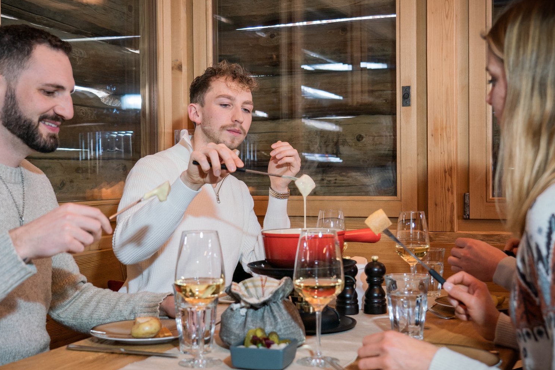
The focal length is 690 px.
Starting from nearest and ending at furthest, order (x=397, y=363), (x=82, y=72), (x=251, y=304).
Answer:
(x=397, y=363)
(x=251, y=304)
(x=82, y=72)

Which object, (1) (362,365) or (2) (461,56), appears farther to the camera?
(2) (461,56)

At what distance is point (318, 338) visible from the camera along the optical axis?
1306mm

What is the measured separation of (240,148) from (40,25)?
114 cm

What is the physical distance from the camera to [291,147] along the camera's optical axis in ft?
9.21

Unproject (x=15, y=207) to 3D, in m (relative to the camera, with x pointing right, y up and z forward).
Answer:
(-0.65, -0.06, 1.73)

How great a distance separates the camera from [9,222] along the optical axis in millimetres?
1675

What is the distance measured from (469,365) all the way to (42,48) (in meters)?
1.34

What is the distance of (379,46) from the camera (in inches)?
127

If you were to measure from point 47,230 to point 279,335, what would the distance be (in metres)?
0.49

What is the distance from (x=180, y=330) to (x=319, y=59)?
7.24ft

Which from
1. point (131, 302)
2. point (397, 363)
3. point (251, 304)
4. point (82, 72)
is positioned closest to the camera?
point (397, 363)

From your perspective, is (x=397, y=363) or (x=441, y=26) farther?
(x=441, y=26)

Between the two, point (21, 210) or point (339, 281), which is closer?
point (339, 281)

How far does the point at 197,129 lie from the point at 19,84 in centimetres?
100

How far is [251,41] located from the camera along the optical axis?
11.3 feet

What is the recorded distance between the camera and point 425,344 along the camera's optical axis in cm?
116

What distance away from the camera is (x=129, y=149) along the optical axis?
322 cm

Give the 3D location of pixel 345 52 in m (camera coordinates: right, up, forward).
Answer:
(0.33, 0.63, 3.28)

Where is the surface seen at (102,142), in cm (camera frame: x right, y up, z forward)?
(-77, 19, 304)

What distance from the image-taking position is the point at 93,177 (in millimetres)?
2986

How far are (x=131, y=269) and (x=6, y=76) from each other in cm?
87

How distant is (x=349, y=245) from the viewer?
3.26m
